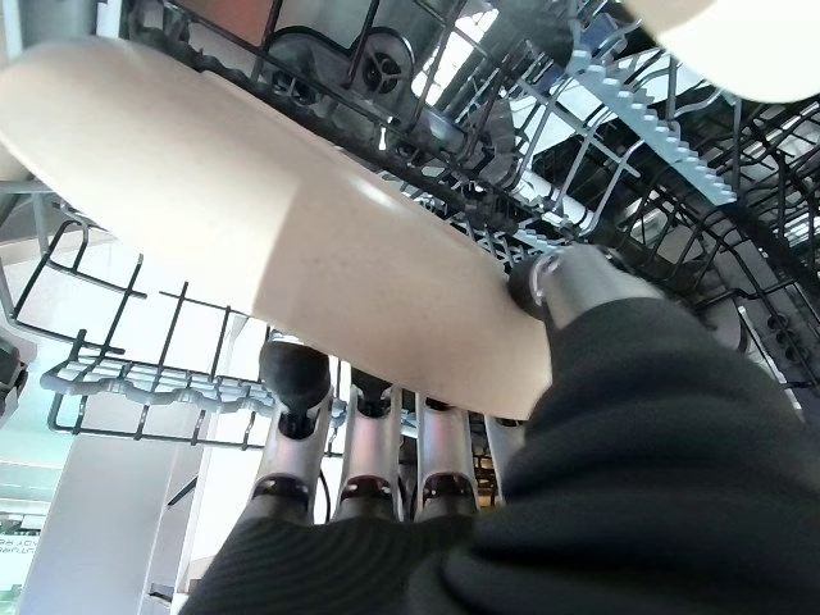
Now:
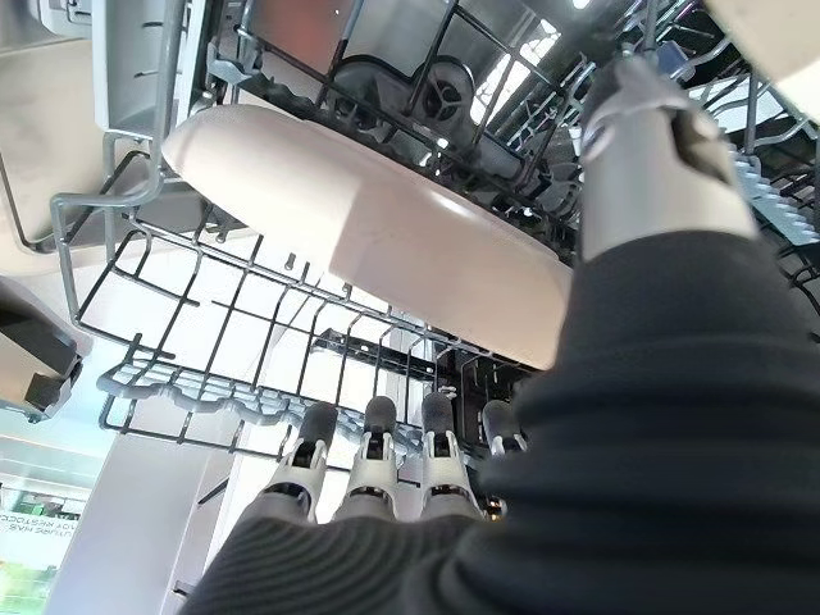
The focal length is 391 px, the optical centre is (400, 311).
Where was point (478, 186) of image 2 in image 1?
[424, 160]
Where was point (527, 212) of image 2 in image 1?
[474, 186]
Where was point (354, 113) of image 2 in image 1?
[293, 87]
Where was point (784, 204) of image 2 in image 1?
[703, 166]
